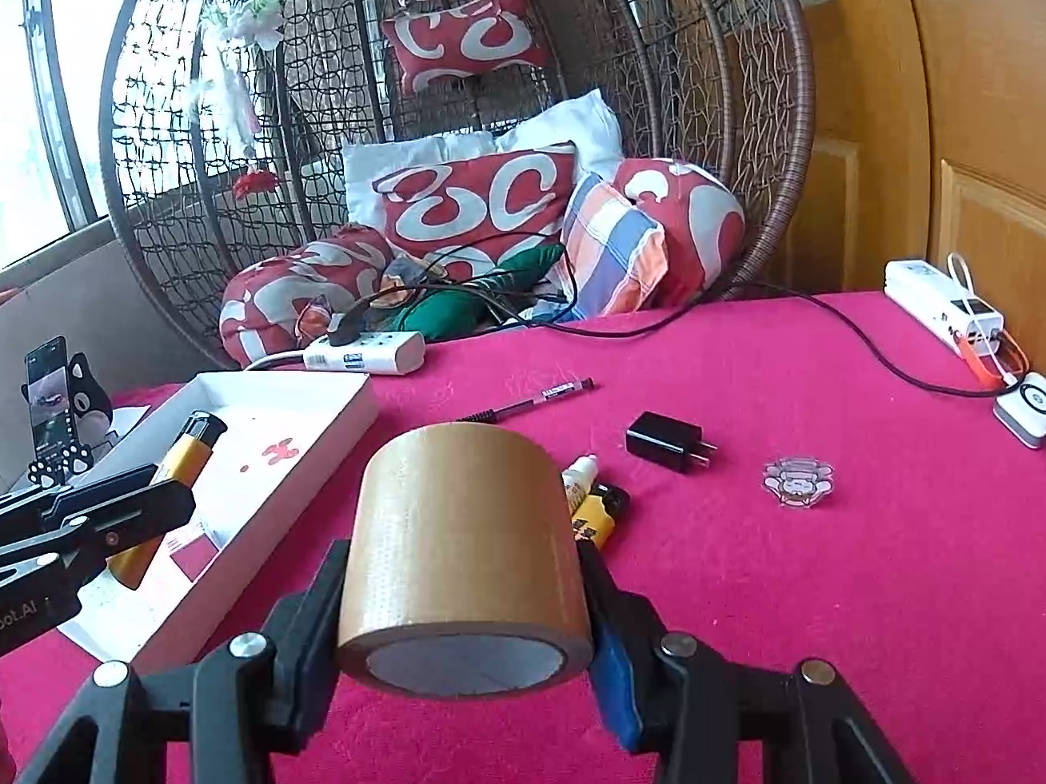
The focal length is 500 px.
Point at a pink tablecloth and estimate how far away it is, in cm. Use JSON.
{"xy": [827, 601], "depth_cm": 18.2}
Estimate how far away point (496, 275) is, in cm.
68.5
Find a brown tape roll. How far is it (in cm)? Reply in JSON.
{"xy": [461, 561], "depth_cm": 8.3}
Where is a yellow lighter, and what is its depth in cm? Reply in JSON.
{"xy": [181, 473], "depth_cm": 17.0}
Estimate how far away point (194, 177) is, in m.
0.693
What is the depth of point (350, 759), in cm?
18.5
